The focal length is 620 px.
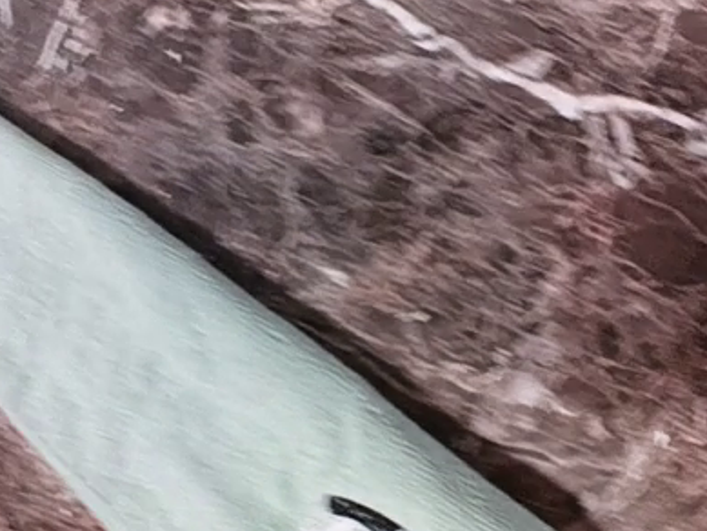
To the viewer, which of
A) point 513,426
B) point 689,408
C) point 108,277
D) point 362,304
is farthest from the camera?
point 108,277

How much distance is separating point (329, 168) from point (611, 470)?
12.8cm

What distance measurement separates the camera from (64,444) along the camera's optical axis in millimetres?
249

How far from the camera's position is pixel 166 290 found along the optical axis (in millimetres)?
222

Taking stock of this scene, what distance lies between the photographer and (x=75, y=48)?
0.855ft

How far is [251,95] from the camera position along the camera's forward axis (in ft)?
0.708

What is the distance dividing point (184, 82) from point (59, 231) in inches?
3.37

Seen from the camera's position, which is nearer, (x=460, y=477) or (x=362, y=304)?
(x=460, y=477)

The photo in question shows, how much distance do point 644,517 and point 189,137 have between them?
7.96 inches

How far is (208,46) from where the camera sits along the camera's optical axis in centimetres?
22.6

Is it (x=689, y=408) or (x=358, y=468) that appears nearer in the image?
(x=689, y=408)

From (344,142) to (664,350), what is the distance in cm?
11.7

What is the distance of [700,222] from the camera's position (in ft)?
0.504

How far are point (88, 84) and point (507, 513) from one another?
0.241 metres

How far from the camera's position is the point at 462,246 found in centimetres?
18.3

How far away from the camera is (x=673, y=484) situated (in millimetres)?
153

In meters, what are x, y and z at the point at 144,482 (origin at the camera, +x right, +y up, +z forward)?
(-0.083, -0.086, 0.228)

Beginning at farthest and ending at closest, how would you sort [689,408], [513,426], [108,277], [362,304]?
[108,277], [362,304], [513,426], [689,408]

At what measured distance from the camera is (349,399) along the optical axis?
0.187 meters

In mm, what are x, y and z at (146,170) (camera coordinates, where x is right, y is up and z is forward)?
(-82, 38, 236)

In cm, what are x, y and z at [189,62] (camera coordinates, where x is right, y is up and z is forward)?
(-6.4, 7.9, 22.9)

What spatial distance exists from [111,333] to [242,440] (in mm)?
75
